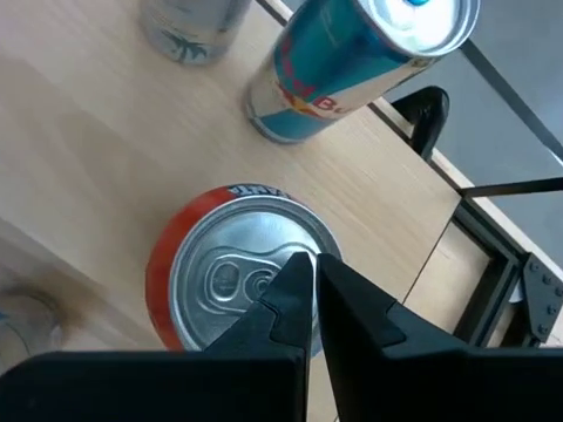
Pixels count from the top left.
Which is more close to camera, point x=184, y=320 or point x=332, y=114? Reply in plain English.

Of point x=184, y=320 and point x=332, y=114, the lower depth value goes to point x=184, y=320.

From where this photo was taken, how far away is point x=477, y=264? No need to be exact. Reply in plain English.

Point x=477, y=264 sits 35 centimetres from the camera.

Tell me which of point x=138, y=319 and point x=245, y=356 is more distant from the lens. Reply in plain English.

Between point x=138, y=319 and point x=245, y=356, the object deeper in the scene is point x=138, y=319.

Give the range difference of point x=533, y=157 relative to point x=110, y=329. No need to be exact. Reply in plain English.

Measured from the camera, point x=533, y=157 sits behind point x=110, y=329 by 133 centimetres.

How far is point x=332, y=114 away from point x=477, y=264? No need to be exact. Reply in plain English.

The distance from point x=332, y=114 to point x=477, y=264 is 25 centimetres.

